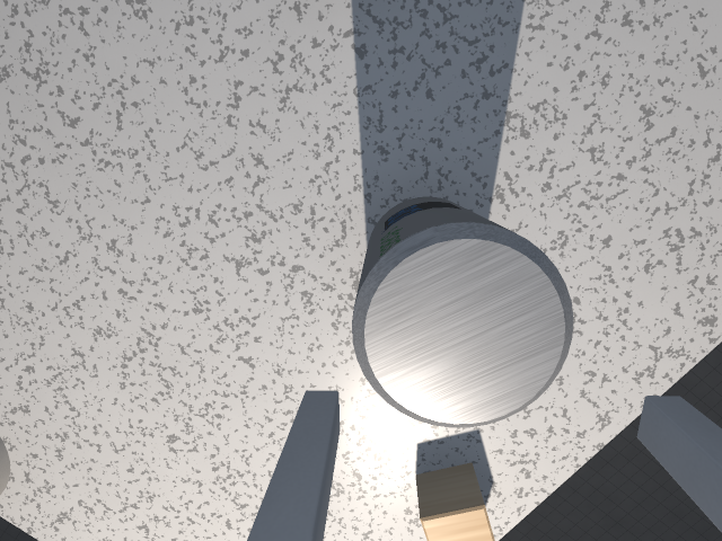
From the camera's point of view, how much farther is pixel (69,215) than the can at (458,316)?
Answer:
12.6 cm.
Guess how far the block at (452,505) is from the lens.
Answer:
24.2 cm.
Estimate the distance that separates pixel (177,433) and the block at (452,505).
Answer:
18.1 cm.
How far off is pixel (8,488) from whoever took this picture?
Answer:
29.7 cm.
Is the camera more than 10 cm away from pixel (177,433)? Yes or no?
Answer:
Yes.
